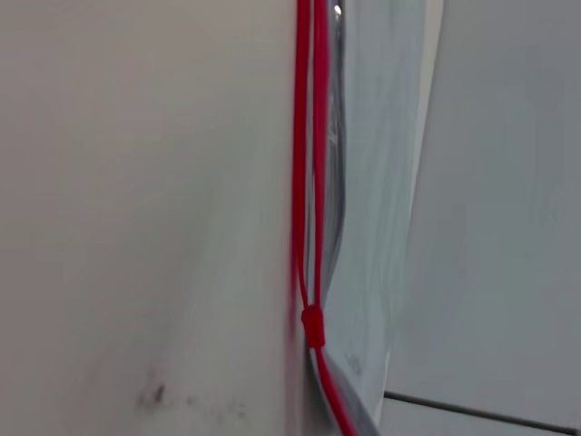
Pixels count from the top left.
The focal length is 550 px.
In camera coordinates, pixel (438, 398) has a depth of 35.9 cm.
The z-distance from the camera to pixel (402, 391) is 36.4 cm.
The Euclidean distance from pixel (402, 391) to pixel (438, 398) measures 2.3 cm.
